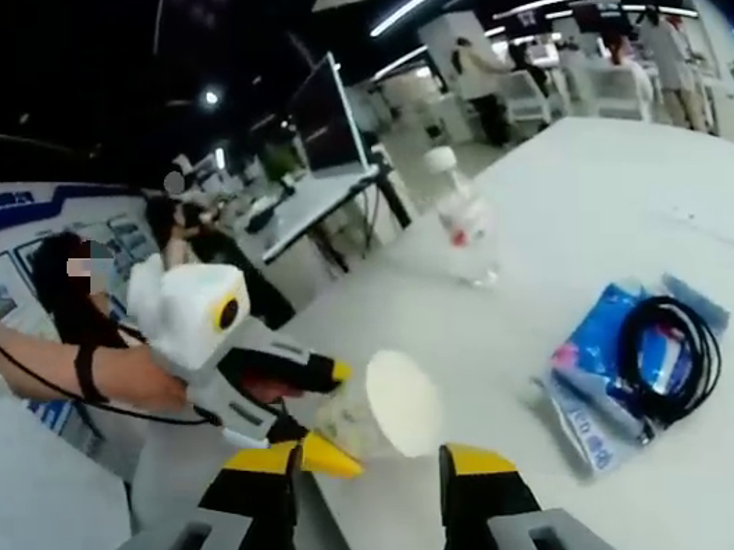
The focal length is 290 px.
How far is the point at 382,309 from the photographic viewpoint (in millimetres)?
429

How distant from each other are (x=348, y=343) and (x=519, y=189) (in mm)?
442

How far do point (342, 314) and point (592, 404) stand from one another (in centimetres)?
37.6

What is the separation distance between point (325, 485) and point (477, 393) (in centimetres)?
17.5

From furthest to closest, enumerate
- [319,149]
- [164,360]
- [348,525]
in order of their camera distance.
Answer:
[319,149], [348,525], [164,360]

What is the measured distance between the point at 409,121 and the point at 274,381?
4.82m

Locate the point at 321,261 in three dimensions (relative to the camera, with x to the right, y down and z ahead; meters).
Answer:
(-0.280, -0.084, 1.819)

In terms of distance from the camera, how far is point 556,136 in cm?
66.4

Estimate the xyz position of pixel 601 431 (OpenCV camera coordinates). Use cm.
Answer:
(17.8, 11.1, 14.5)

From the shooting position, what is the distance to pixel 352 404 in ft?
0.53

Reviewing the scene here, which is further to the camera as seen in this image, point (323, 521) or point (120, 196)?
point (120, 196)

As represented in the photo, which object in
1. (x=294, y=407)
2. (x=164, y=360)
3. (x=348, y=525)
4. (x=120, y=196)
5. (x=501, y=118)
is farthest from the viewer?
(x=120, y=196)

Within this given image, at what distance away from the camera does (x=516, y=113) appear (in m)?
2.30

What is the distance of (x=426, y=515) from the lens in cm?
17.3

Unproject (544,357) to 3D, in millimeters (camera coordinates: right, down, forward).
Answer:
(171, 75, 238)

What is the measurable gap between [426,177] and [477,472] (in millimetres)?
3401

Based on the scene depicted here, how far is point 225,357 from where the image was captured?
0.20 metres

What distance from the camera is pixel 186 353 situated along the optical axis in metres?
0.15

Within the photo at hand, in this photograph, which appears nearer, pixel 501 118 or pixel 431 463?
pixel 431 463

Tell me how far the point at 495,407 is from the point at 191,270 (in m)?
0.27

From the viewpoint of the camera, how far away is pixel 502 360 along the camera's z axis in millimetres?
261

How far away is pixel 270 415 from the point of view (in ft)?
0.56

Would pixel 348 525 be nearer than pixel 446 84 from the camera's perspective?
Yes
